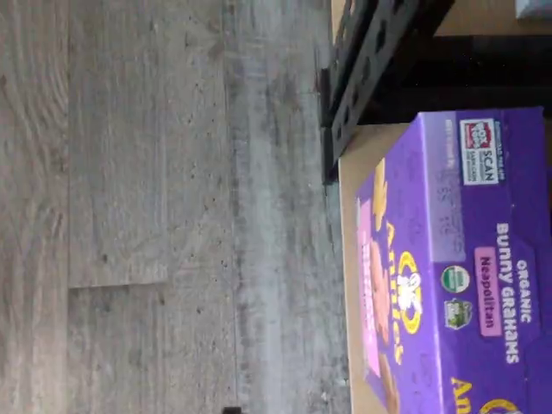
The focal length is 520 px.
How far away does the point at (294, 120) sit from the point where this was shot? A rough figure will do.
Roughly 480mm.
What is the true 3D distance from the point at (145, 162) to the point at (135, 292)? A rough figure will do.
Roughly 116mm.
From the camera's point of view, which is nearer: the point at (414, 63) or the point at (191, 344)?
The point at (414, 63).
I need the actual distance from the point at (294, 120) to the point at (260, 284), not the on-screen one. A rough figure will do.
Roughly 153mm.
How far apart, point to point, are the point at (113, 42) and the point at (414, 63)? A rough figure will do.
Roughly 297mm.
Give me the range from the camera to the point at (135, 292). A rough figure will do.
Roughly 451mm.
